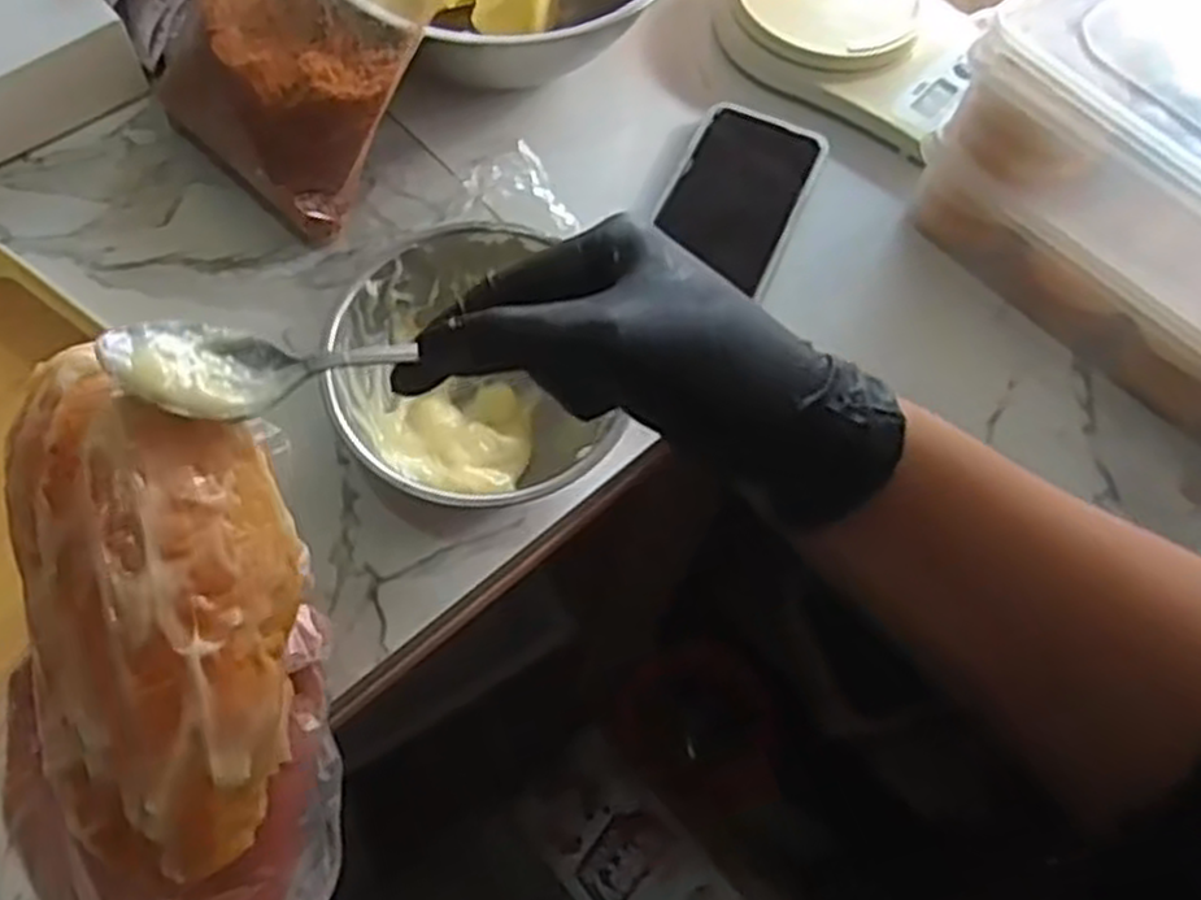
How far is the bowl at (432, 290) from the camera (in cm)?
52.9
